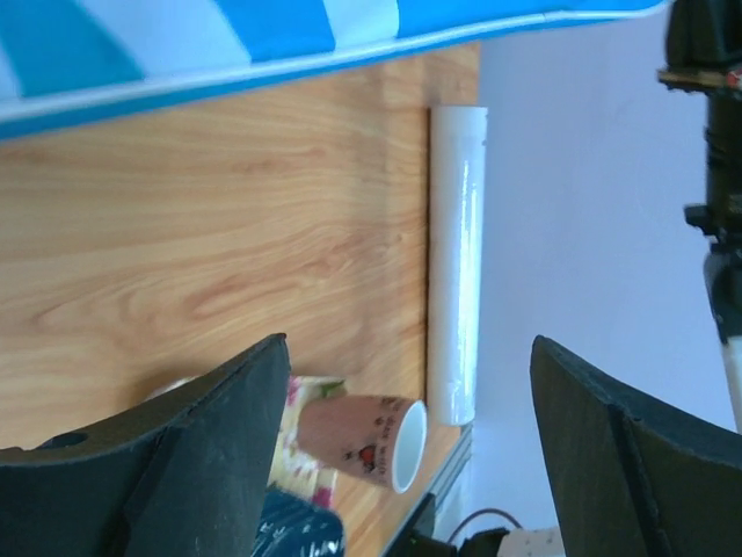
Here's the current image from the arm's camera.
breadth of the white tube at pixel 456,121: 6.3 cm
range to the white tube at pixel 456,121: 55.4 cm
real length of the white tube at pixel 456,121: 39.2 cm
